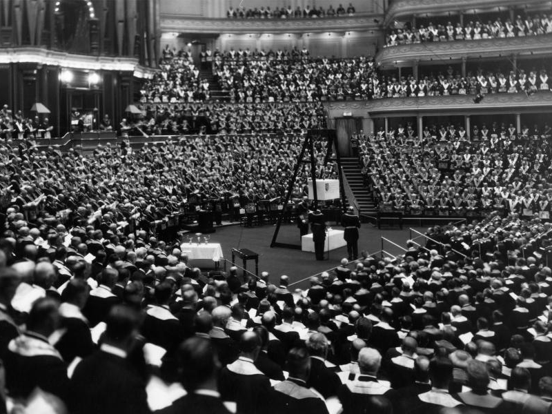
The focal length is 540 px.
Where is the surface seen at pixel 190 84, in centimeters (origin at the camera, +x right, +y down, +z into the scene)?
(-601, -864, 3792)

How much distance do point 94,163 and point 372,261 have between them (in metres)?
14.5

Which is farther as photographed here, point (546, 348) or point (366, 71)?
point (366, 71)

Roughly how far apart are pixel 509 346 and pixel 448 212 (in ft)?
61.8

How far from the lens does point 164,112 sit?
114ft

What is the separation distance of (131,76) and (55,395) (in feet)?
105

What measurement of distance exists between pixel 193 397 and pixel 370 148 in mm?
28406

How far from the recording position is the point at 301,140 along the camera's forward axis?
32.3 m

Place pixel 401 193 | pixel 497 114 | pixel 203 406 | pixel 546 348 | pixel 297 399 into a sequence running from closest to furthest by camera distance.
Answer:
1. pixel 203 406
2. pixel 297 399
3. pixel 546 348
4. pixel 401 193
5. pixel 497 114

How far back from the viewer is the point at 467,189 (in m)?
26.0

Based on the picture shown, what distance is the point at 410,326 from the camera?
7.82 m

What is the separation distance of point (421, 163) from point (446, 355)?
24.9 metres

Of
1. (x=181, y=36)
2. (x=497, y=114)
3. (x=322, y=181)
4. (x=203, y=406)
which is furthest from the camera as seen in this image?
(x=181, y=36)

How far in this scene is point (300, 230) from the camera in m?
21.8

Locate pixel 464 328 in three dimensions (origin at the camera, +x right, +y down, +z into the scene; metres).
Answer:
(2.68, 1.73, 7.57)

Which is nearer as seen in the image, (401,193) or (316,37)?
(401,193)

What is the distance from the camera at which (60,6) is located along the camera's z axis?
30333mm

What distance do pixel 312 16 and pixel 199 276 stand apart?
39.0m

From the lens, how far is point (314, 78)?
129 feet

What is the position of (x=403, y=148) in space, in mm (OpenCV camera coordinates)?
(7341, -3361, 30772)

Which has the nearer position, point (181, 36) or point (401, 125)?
point (401, 125)

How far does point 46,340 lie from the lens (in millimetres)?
3766

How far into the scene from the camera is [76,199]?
1648cm
